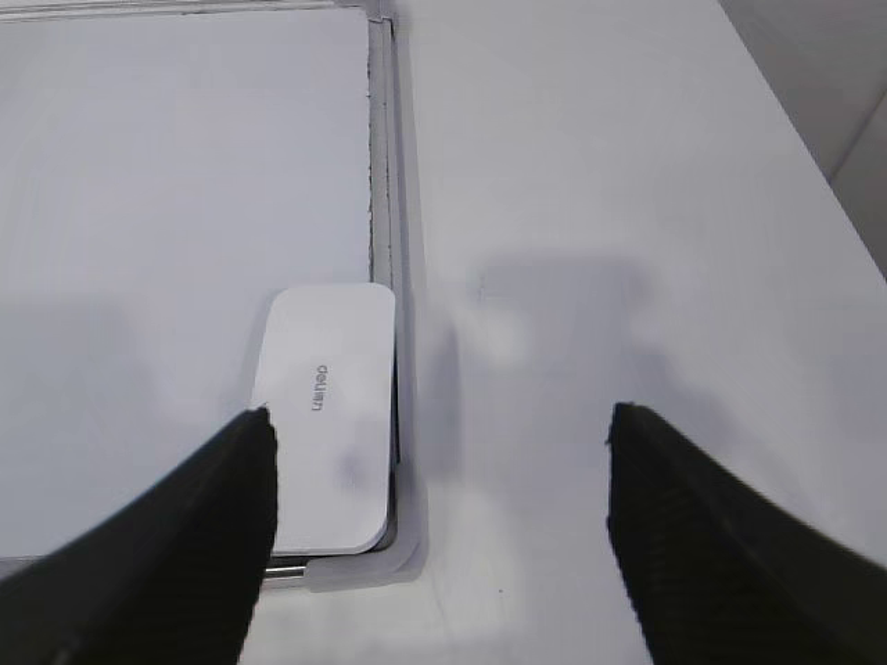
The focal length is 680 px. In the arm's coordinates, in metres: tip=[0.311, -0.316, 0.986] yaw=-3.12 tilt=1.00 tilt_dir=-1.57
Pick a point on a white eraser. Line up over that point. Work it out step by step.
White eraser: at (330, 417)
Where the gripper would land: (415, 619)
Error right in the picture ≈ -0.036 m
Error up in the picture ≈ 0.072 m
Picture right, in the arm's axes = (cos(yaw), sin(yaw)) = (cos(-3.12), sin(-3.12)) = (-1.000, -0.022)
Picture up, in the arm's axes = (-sin(yaw), cos(yaw)) = (0.022, -1.000)
Move = error right × picture right + error up × picture up = -0.036 × (-1.000, -0.022) + 0.072 × (0.022, -1.000) = (0.038, -0.071) m
Target = tip + move = (0.311, -0.316) + (0.038, -0.071) = (0.349, -0.387) m
Distance to move = √(0.038² + (-0.071)²) = 0.081 m
Already lined up (within 0.02 m)? 0.081 ≥ 0.02, so no
